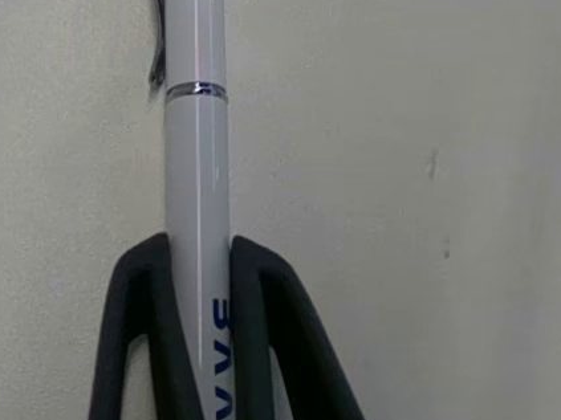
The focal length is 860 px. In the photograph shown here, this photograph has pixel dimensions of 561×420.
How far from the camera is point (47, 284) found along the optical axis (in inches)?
4.95

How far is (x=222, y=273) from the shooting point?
0.115 metres

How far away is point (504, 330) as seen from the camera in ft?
0.450

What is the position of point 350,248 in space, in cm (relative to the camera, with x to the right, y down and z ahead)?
(1.0, 0.6, 13.6)

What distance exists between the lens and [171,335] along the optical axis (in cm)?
10.4

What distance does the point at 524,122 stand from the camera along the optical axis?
14.7cm

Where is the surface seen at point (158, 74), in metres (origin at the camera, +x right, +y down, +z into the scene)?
(-0.020, -0.021, 0.137)

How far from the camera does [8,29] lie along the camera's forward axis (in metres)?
0.135

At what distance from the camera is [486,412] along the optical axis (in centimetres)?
13.3

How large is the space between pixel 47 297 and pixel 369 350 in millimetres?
50

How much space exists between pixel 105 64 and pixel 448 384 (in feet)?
0.240

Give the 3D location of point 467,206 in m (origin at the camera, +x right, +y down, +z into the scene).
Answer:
(0.029, 0.000, 0.141)

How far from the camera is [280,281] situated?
11.2 cm

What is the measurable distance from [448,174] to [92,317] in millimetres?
61

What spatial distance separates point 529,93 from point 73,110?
73 millimetres

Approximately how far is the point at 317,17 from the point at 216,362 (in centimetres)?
6.3

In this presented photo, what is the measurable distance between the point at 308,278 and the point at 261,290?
2.3 centimetres

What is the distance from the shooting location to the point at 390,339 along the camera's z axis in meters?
0.133
